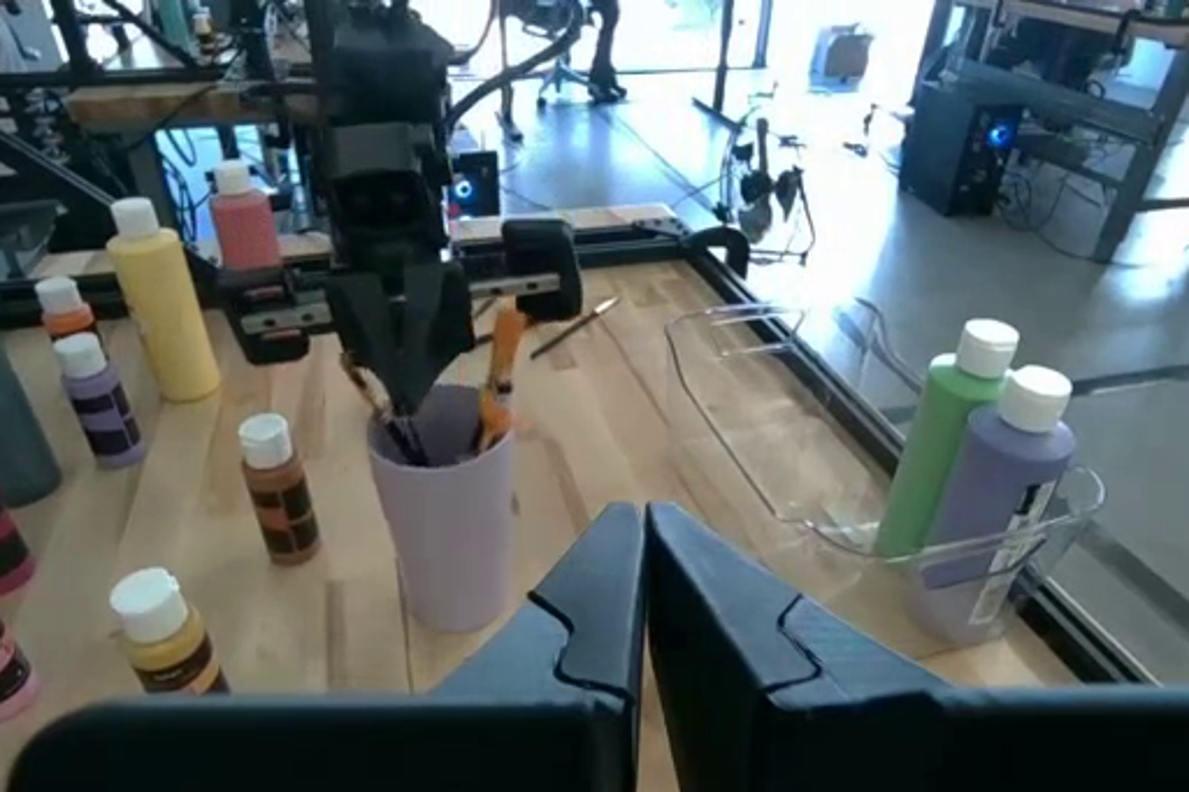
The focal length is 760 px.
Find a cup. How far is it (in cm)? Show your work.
Position in the image: (447, 500)
Opposite edges: (382, 508), (509, 508)
Apparent size = 509 - 382 = 127 px
Real size ≈ 6.7 cm
Depth = focal length × real size / apparent size = 760 × 6.7 / 127 = 40.1 cm
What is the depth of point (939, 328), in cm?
244.0
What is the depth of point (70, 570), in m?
0.470
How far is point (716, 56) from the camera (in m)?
4.770
